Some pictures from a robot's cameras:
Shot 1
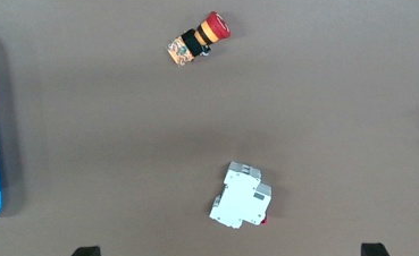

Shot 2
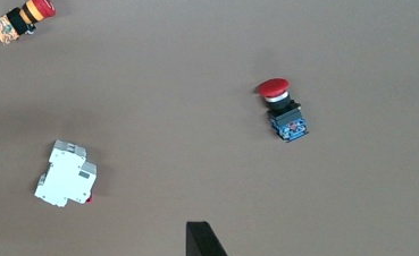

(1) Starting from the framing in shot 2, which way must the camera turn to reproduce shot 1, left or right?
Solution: Left.
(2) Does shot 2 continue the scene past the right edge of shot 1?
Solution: Yes.
